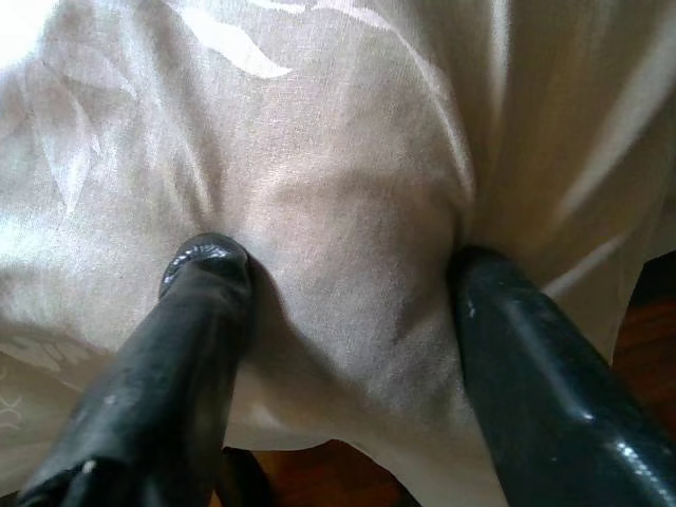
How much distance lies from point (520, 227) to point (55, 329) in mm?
124

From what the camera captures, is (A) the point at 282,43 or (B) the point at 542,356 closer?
(B) the point at 542,356

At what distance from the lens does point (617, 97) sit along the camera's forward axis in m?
0.091

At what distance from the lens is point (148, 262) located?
0.329 ft

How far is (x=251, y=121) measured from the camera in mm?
90

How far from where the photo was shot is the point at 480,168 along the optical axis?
8.9cm

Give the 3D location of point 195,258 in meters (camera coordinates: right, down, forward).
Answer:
(-0.029, 0.001, 0.087)

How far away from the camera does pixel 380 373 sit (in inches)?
3.41

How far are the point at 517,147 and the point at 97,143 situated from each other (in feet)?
0.313

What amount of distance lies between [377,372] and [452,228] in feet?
0.112

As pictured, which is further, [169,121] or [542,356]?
[169,121]

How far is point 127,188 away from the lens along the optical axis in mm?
98

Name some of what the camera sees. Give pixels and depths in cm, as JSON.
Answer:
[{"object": "pillow fabric", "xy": [348, 212], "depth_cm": 8.4}]

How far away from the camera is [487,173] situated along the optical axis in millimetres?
91

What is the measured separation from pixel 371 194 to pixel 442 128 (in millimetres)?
19

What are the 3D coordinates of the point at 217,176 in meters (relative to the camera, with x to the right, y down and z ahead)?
(-0.026, -0.017, 0.094)

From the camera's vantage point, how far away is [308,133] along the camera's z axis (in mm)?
86

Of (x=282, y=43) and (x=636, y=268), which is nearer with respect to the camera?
(x=282, y=43)
